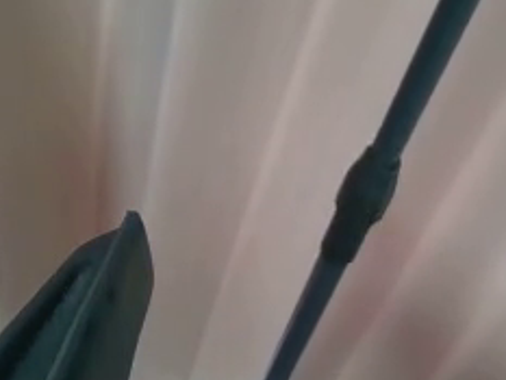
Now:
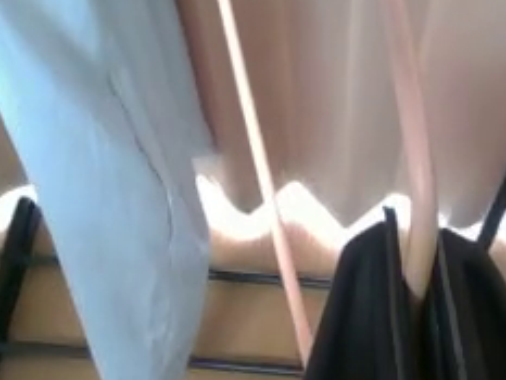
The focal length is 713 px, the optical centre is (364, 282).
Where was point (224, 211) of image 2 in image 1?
out of view
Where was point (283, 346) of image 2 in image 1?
out of view
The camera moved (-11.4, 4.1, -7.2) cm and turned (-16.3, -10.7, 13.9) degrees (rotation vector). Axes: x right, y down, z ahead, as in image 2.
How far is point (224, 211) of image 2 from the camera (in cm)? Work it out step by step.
Same point in image 1: out of view, so can't triangulate
Depth ≈ 124.7 cm
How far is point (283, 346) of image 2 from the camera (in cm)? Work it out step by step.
Same point in image 1: out of view, so can't triangulate
Depth ≈ 118.6 cm
